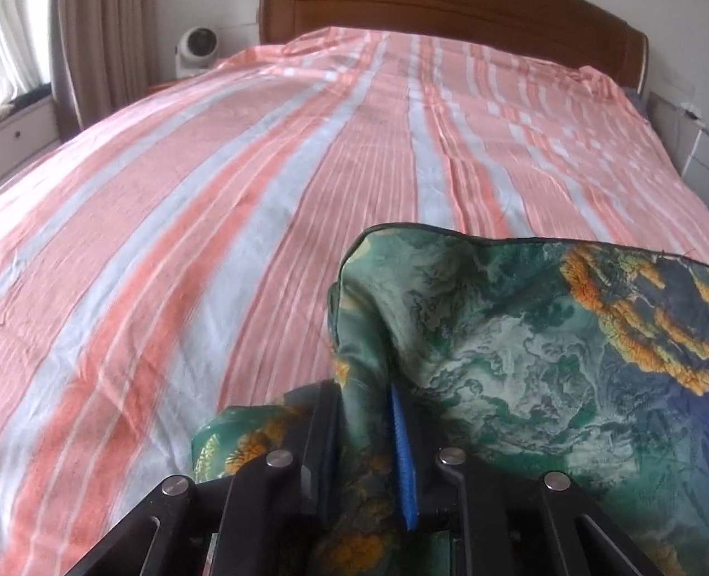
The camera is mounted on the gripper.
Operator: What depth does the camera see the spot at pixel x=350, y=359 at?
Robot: Around 4.3 inches.
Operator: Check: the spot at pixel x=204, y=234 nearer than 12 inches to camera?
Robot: Yes.
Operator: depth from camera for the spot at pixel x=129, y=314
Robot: Around 5.4 inches.
